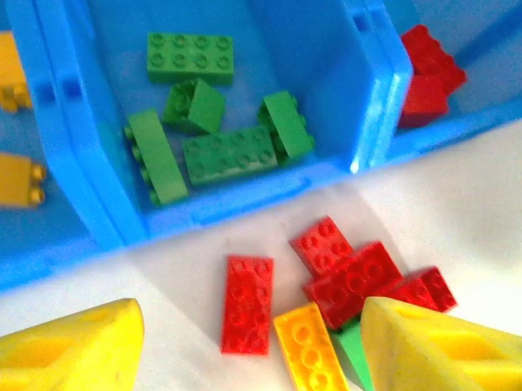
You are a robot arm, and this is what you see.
Say the depth of the green brick at (179,56). A rough figure will do.
247 millimeters
Would the hand remain short of the yellow brick at (310,356) following a 170 millimeters forward move along its axis? (yes/no)
no
For pointing straight at the yellow brick at (310,356), is the needed shift up or down in the camera frame?
down
What is the lateral distance, with direction, from the gripper tips to the yellow brick at (310,356)? A rough figure will do.
40 millimeters to the right
Please state the horizontal and vertical adjustment that aligns the gripper's axis with the green brick at (179,56). A rough figure will do.
52 millimeters to the left; 52 millimeters up
